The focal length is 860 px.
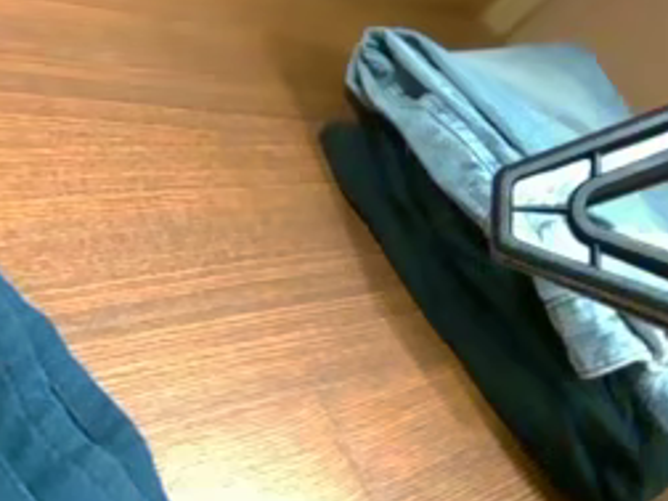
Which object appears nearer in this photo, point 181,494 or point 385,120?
point 181,494

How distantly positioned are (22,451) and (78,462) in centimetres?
1.9

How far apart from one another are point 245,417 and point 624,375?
208 mm

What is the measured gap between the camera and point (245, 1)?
555mm

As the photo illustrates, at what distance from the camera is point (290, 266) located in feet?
1.38

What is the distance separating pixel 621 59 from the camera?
751 mm

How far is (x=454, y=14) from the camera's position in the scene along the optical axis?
30.36 inches

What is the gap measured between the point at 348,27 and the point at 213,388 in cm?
36.0

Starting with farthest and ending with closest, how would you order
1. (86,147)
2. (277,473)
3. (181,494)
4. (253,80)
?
(253,80), (86,147), (277,473), (181,494)

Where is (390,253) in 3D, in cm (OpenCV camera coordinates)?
(2.9, 0.1, 47.7)

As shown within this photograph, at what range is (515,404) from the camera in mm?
449

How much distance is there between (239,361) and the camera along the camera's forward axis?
36.3 centimetres

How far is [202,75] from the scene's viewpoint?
474mm

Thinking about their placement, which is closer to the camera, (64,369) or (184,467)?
(64,369)

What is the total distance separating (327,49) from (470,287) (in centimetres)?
21.1

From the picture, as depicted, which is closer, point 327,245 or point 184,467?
point 184,467

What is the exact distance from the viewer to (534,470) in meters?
0.45

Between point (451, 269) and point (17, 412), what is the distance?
0.27m

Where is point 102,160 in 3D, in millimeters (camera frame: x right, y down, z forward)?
(-106, -41, 382)

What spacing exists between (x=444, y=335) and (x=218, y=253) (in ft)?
0.45

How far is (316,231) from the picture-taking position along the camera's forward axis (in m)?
0.45

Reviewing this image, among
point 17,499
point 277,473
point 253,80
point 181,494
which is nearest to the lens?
point 17,499

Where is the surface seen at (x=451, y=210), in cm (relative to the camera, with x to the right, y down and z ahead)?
(6.1, -2.1, 47.3)
